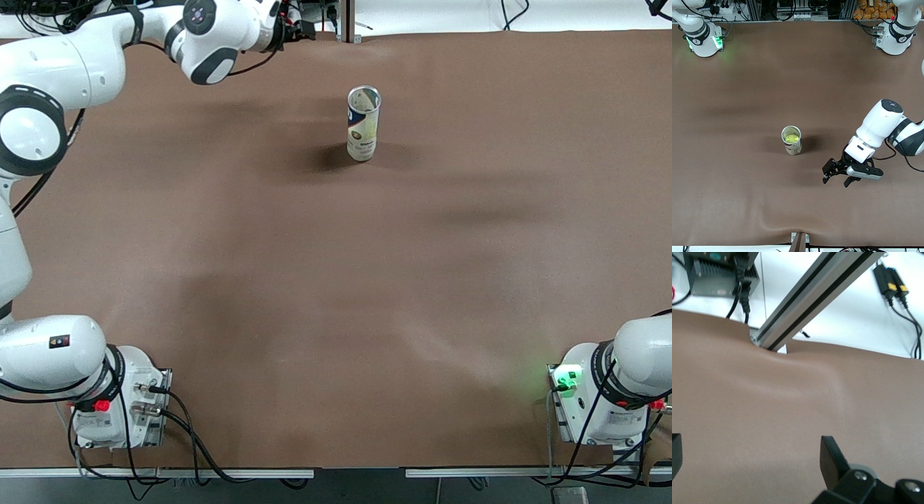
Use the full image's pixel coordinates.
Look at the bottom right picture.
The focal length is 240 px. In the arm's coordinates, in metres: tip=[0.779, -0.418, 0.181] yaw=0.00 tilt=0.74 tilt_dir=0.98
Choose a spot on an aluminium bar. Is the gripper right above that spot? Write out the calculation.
Aluminium bar: pixel (843, 273)
Spot straight below the gripper: (697, 469)
Offset right in the picture ≈ 0.086 m
Offset up in the picture ≈ 0.175 m
Picture right, in the arm's axes = (cos(yaw), sin(yaw)) = (cos(0.00), sin(0.00)) = (1.000, 0.000)
Picture up, in the arm's axes = (-sin(yaw), cos(yaw)) = (0.000, 1.000)
Move = offset right · picture right + offset up · picture up = 0.086 · (1.000, 0.000) + 0.175 · (0.000, 1.000) = (0.086, 0.175) m
Goal = tip + move = (0.779, -0.418) + (0.086, 0.175) = (0.865, -0.243) m
Length of the move = √(0.086² + 0.175²) = 0.195 m
Lined up (within 0.02 m)? 0.195 ≥ 0.02, so no
